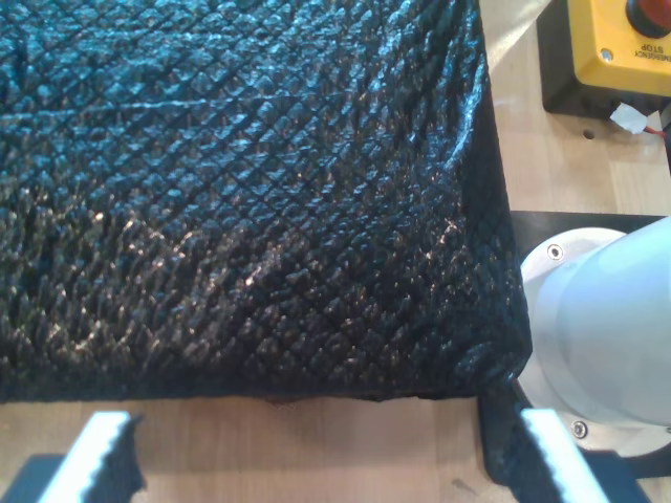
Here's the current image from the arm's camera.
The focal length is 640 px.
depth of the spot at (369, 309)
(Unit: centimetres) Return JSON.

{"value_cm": 23.1}

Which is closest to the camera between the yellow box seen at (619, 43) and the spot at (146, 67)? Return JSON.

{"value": "spot at (146, 67)"}

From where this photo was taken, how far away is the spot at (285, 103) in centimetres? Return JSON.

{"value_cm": 25.3}

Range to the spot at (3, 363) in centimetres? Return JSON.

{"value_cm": 20.5}

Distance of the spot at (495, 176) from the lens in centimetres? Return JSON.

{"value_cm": 27.3}

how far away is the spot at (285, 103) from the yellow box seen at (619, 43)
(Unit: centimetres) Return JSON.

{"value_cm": 20.4}

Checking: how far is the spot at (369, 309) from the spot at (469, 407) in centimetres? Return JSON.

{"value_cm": 13.1}

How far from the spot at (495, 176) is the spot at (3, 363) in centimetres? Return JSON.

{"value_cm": 19.8}

